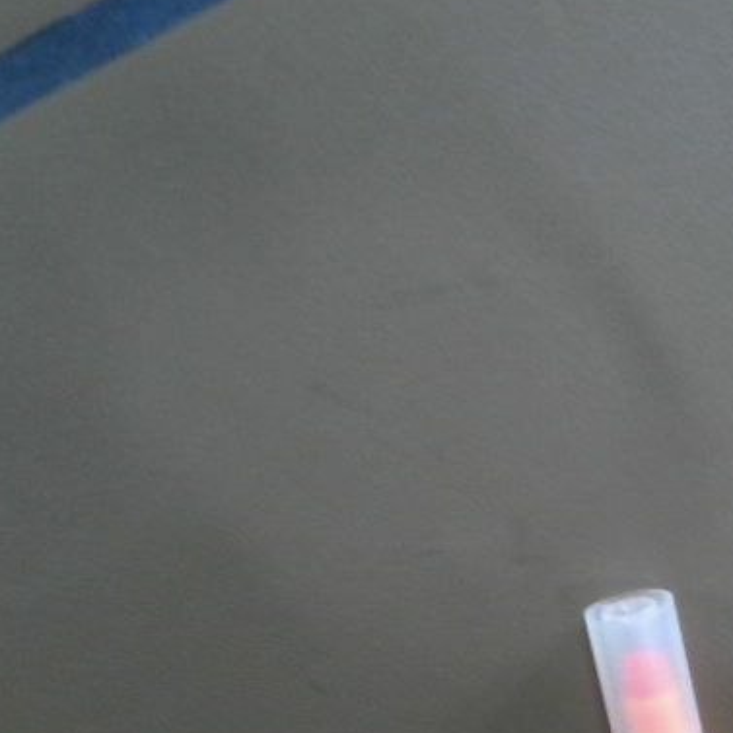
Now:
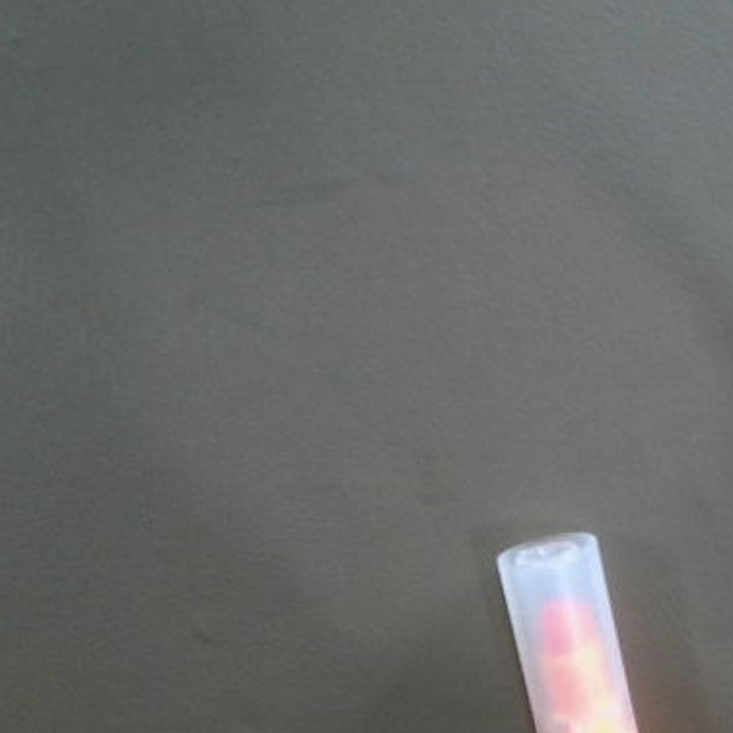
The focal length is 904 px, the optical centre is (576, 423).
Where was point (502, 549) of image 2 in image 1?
[588, 604]
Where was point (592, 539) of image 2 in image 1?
[668, 595]
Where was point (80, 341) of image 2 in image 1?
[214, 427]
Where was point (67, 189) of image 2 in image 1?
[203, 295]
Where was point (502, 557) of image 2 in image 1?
[588, 611]
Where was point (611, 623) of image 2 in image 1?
[686, 669]
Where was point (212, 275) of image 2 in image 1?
[331, 368]
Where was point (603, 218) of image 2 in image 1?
[674, 313]
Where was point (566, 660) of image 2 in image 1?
[648, 704]
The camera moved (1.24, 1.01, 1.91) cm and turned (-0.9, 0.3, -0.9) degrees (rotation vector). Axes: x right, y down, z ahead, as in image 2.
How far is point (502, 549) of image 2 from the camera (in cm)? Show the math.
In image 1: (588, 604)
Lens distortion: small
With the camera's turn undone = (588, 604) rotated by (0.9, -0.3, 0.9) degrees = (581, 589)
Disparity in x = 581 - 502 = 79 px
Pixels from centre = 581 - 576 = 5 px
Depth = (focal length * move right - pixels from centre * move ahead) / disparity = (904 * 1.24 - 5 * 1.91) / 79 = (1120.96 - 9.55) / 79 = 1111.41 / 79 = 14.1 cm
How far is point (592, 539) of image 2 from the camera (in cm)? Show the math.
In image 1: (668, 595)
Lens distortion: small
With the camera's turn undone = (668, 595) rotated by (0.9, -0.3, 0.9) degrees = (660, 582)
Disparity in x = 660 - 592 = 68 px
Pixels from centre = 660 - 576 = 84 px
Depth = (focal length * move right - pixels from centre * move ahead) / disparity = (904 * 1.24 - 84 * 1.91) / 68 = (1120.96 - 160.44) / 68 = 960.52 / 68 = 14.1 cm
